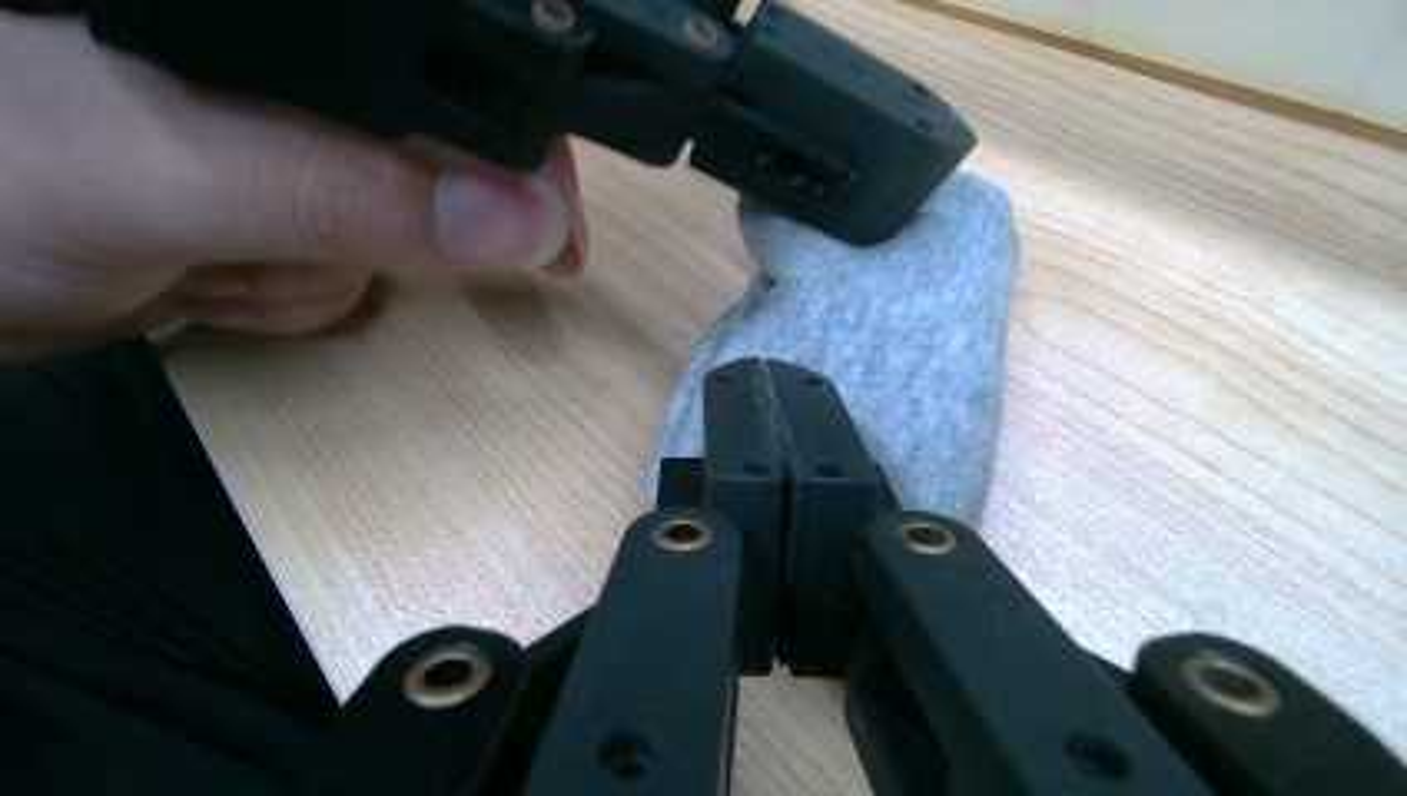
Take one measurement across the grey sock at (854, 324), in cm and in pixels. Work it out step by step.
Physical size ≈ 4.0 cm
Edges: (741, 299), (1000, 357)
Size in the image = √((1000 - 741)² + (357 - 299)²) = 265 px
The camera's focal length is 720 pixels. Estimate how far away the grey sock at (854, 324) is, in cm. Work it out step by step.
Depth = focal length · physical size / size in the image = 720 · 4.0 / 265 = 10.9 cm
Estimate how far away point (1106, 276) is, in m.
0.142
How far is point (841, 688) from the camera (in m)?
0.107
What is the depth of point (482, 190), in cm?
9.9
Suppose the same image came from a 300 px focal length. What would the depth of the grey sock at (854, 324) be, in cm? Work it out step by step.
Depth = focal length · physical size / size in the image = 300 · 4.0 / 265 = 4.5 cm
